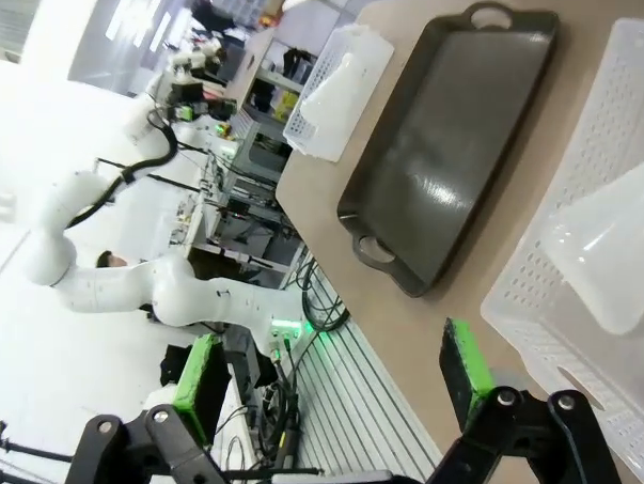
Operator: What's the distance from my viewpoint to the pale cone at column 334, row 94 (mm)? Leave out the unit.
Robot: 720
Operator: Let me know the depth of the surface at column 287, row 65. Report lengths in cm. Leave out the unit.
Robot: 383.2
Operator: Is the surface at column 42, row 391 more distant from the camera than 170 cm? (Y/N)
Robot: Y
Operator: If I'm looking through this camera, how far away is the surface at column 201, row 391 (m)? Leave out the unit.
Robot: 0.110
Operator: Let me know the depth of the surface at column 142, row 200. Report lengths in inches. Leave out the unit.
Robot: 100.8
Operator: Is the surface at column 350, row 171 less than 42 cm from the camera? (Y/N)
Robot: N
